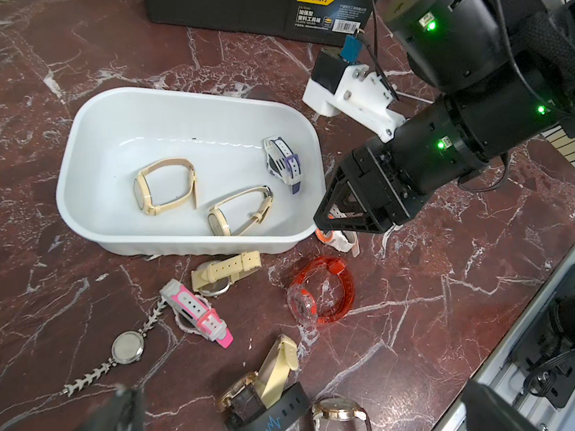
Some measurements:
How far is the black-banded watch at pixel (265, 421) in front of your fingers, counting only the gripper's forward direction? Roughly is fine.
It's 10 cm.
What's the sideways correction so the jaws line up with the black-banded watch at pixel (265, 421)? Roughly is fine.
For the black-banded watch at pixel (265, 421): 3 cm to the left.
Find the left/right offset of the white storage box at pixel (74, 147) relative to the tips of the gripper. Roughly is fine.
About 22 cm to the left, I think.
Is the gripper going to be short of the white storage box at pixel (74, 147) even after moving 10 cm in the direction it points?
yes
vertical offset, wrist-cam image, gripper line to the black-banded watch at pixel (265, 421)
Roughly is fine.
16 cm down in the tool frame.
